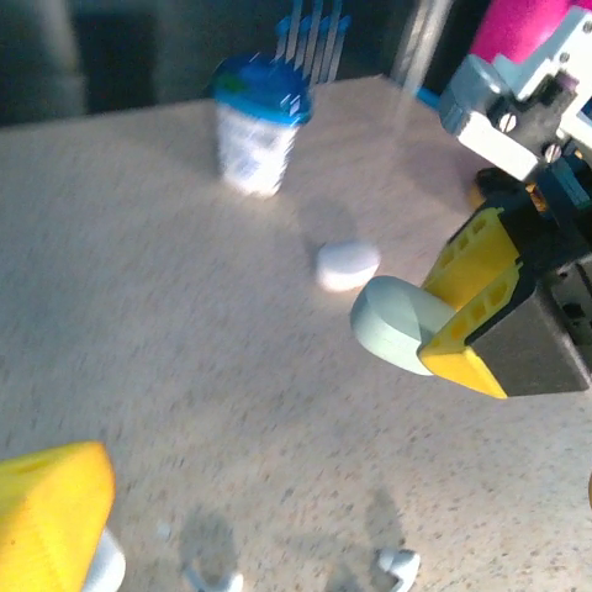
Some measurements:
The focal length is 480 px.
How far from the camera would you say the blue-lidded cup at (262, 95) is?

Seen from the camera, the blue-lidded cup at (262, 95) lies at a depth of 42.0 cm.

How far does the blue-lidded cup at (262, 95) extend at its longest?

Lengthwise, the blue-lidded cup at (262, 95) comes in at around 13.2 cm.

